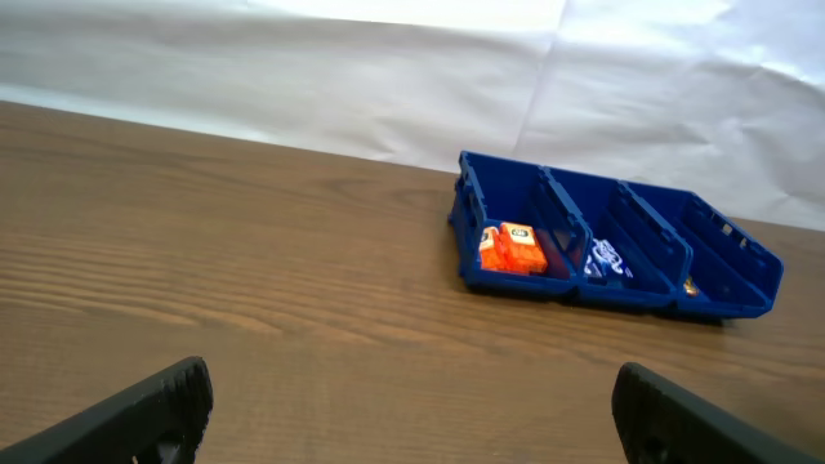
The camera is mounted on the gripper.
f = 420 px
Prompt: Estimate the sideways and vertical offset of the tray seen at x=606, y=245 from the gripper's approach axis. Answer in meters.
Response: You'd move 0.198 meters to the right and 0.139 meters down.

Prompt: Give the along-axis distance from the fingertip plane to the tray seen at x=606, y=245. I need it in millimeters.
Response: Looks like 339 millimeters.

